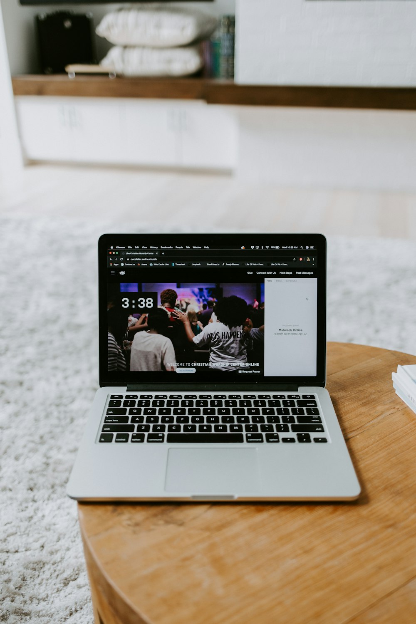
3D dist the laptop keyboard at (x=212, y=419) to the spacebar key at (x=204, y=437):
2.9 centimeters
3D dist the point at (x=364, y=448) to the silver laptop at (x=212, y=374):
22.2 centimeters
3D dist the point at (x=15, y=531) to the point at (x=5, y=372):
40.5 centimeters
nearer item, the point at (x=15, y=531) vs the silver laptop:
the silver laptop
distance camera to the laptop keyboard:
109.7 centimeters
depth excess of the point at (x=5, y=372) over the point at (x=364, y=448):
57.7 centimeters
